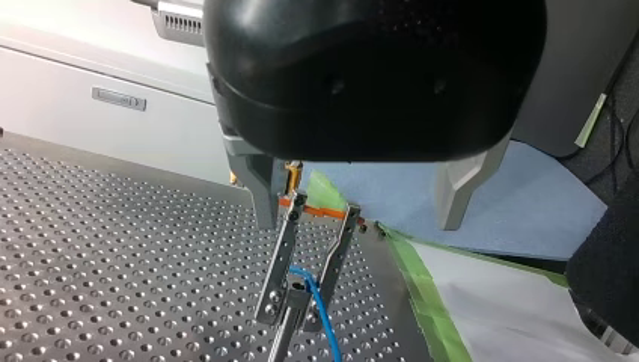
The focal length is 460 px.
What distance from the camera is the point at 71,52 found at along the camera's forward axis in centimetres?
101.3

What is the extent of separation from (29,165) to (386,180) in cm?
55.7

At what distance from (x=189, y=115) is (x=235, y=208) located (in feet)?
1.917

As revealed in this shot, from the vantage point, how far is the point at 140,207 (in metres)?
0.516

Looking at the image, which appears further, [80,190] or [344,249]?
[80,190]

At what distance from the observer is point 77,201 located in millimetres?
485

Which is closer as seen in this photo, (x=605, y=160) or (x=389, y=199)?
(x=389, y=199)

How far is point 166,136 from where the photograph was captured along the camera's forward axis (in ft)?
3.628

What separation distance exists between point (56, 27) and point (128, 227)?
81.0 cm

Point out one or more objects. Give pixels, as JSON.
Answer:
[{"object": "thin blue cable", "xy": [323, 317]}]

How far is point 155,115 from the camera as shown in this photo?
1083 millimetres

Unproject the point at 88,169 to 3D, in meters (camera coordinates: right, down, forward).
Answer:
(-0.295, -0.032, 0.573)

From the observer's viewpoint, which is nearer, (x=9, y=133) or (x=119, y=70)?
(x=9, y=133)

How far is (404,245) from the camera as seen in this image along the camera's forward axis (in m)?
0.655

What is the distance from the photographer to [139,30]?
1.159 metres

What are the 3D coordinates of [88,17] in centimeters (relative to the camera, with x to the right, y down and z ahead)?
(-58.3, -43.8, 113.2)

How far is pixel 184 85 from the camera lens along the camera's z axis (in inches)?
42.18

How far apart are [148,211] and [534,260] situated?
24.36 inches
